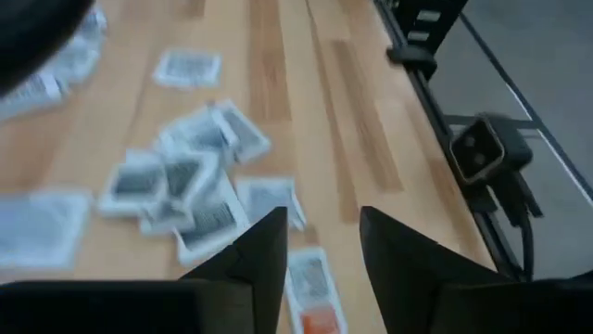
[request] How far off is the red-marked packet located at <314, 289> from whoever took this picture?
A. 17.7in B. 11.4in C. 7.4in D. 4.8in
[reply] C
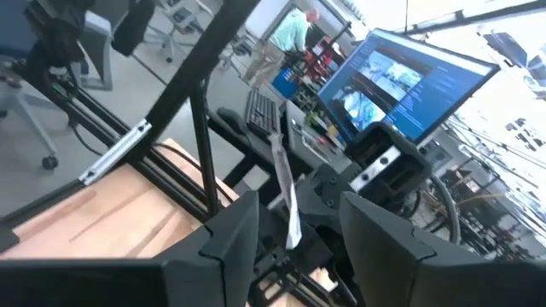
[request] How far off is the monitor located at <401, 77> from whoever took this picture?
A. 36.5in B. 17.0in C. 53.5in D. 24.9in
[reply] A
